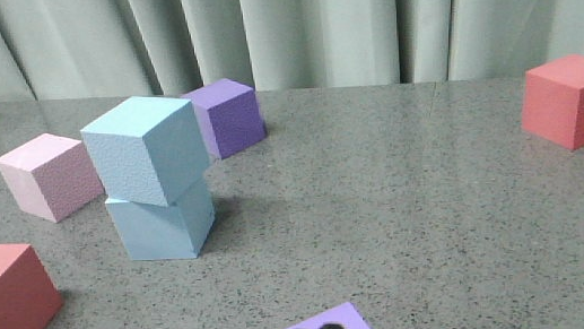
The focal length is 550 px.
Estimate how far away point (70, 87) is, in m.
0.84
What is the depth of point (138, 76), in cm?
79.4
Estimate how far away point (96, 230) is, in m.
0.52
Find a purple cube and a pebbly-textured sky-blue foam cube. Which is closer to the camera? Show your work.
Purple cube: pixel (225, 105), depth ≈ 57.8 cm
Pebbly-textured sky-blue foam cube: pixel (147, 150), depth ≈ 39.1 cm
Compare the depths: 39.1 < 57.8
Closer: pebbly-textured sky-blue foam cube
